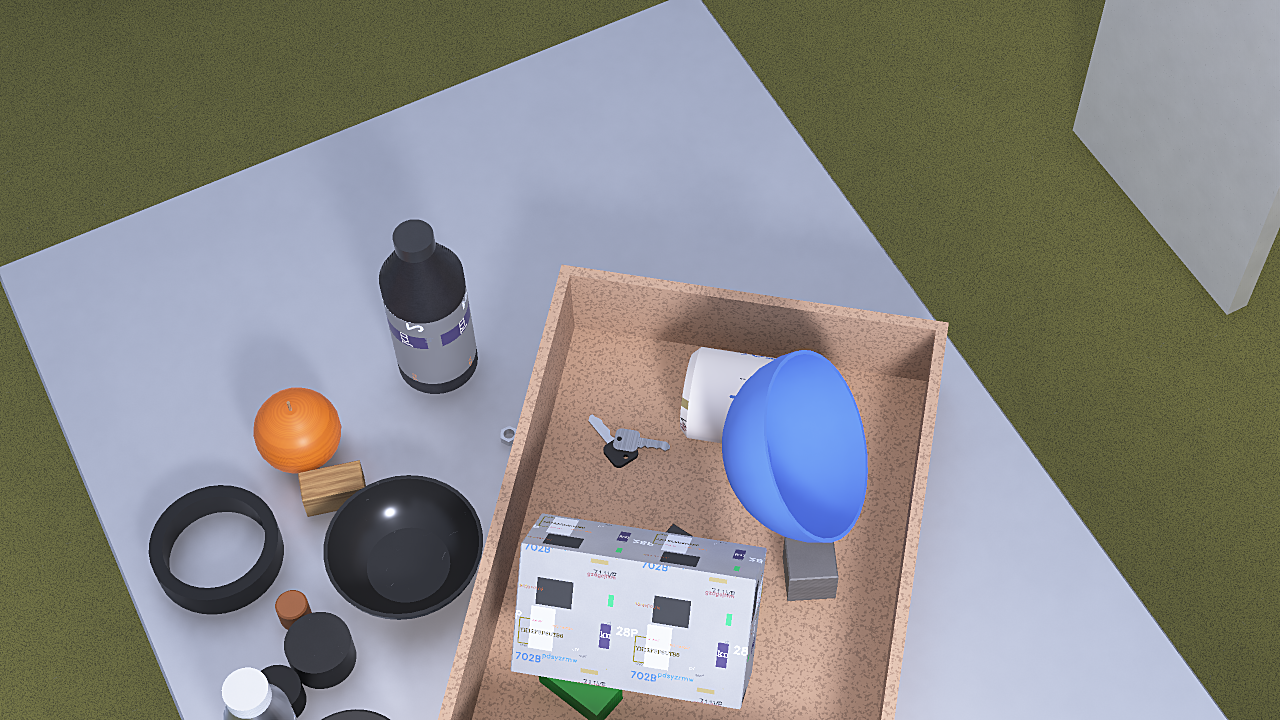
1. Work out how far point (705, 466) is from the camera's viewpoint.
4.9 ft
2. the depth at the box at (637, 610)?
4.3 ft
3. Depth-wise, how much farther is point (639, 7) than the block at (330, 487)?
5.0 ft
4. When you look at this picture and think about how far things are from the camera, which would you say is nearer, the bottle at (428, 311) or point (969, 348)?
the bottle at (428, 311)
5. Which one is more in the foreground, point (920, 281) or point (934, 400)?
point (934, 400)
